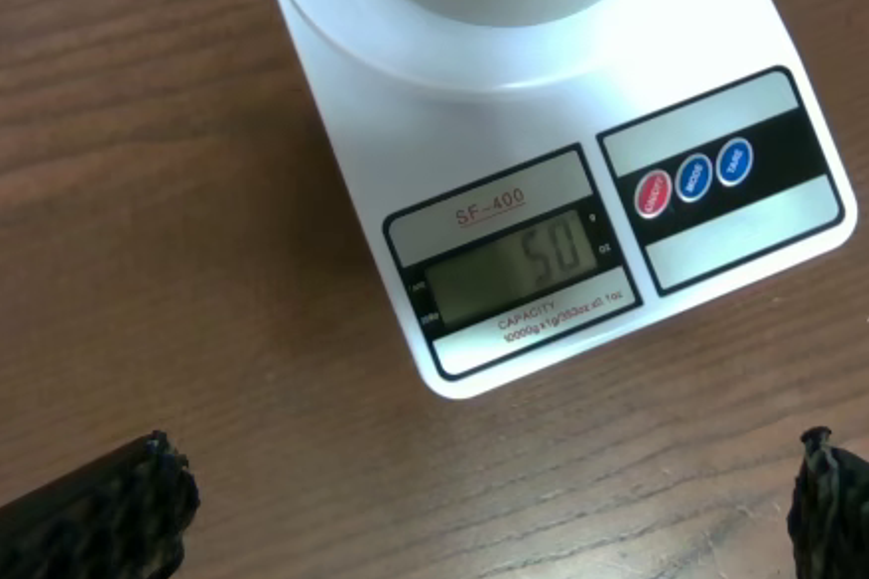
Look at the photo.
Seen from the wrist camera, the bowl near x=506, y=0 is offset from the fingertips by three millimetres right.
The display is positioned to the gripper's right.
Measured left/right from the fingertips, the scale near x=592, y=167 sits thirty-one millimetres right.
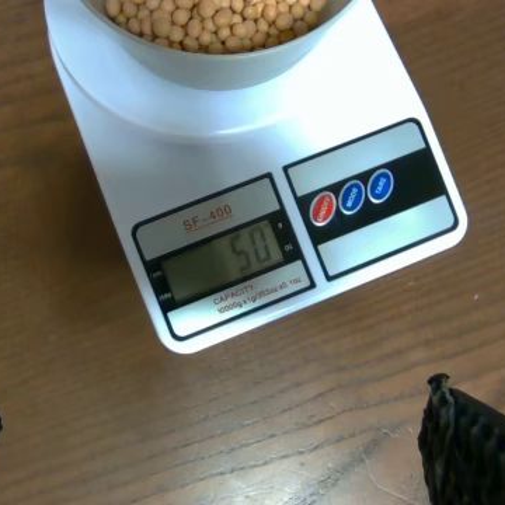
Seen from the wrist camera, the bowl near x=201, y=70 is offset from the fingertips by four millimetres left.
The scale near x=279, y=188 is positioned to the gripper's right.
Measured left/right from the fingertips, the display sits fourteen millimetres right.
